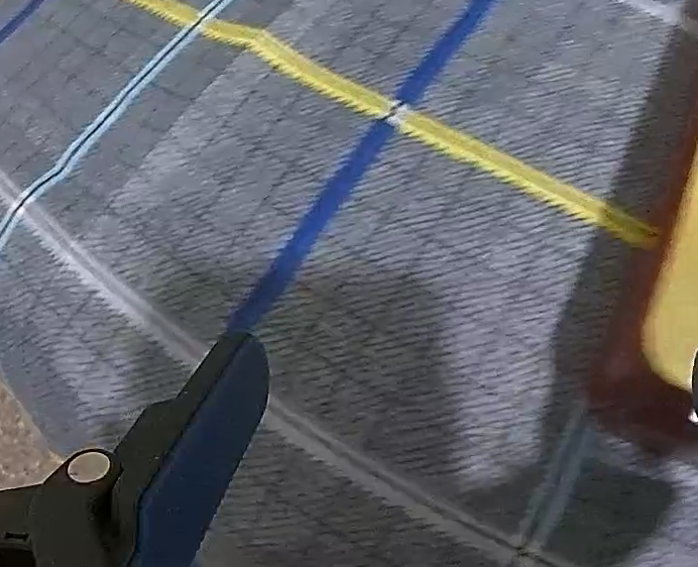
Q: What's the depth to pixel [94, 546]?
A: 7 cm
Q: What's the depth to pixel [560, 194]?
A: 20 cm
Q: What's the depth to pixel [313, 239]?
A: 20 cm
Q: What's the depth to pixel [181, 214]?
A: 21 cm
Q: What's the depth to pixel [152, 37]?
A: 25 cm
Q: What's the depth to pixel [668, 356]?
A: 17 cm
